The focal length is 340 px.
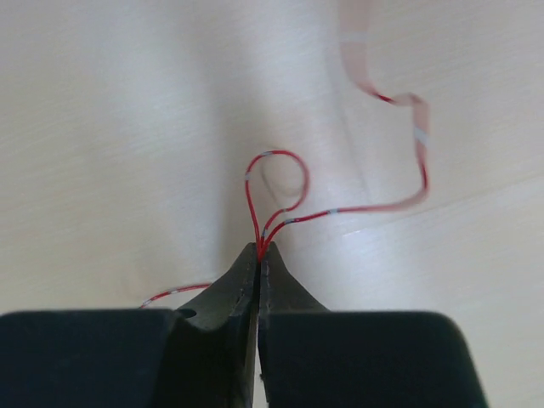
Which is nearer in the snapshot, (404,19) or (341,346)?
(341,346)

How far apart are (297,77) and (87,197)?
4.36 inches

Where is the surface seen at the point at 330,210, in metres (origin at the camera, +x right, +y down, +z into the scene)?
(0.027, 0.002, 0.158)

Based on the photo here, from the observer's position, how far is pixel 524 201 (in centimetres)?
15.8

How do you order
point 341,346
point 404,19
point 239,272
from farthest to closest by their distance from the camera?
point 404,19 > point 239,272 > point 341,346

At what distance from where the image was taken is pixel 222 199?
0.157 meters

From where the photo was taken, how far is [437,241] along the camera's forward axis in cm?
16.3

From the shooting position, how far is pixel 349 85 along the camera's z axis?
14.3 cm

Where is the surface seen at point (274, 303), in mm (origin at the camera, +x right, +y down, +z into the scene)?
(0, 23, 81)

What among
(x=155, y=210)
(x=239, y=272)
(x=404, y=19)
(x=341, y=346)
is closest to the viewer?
(x=341, y=346)

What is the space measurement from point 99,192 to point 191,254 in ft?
0.170

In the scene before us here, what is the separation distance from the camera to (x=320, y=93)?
0.473ft

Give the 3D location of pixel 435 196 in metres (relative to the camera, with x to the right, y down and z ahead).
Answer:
(0.076, -0.004, 0.157)

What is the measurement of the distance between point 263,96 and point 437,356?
13.1cm

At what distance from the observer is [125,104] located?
0.477 feet

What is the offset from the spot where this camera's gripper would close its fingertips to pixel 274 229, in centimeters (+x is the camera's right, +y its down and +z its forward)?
(0.5, -0.8, 1.1)

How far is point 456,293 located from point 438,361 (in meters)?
0.163

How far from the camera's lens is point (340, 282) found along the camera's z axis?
0.168m

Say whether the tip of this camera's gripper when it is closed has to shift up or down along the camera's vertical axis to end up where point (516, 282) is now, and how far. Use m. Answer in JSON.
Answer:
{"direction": "down", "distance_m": 0.020}

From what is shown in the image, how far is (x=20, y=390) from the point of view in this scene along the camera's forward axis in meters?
0.030

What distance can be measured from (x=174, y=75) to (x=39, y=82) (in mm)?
59

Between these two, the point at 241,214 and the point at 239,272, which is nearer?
the point at 239,272

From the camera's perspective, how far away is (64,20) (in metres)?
0.136

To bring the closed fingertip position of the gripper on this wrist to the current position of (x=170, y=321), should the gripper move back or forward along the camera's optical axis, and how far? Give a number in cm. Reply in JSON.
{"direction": "back", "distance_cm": 11.6}

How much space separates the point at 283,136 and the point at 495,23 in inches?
3.89

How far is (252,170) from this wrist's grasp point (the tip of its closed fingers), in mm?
36

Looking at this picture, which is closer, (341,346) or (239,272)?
(341,346)
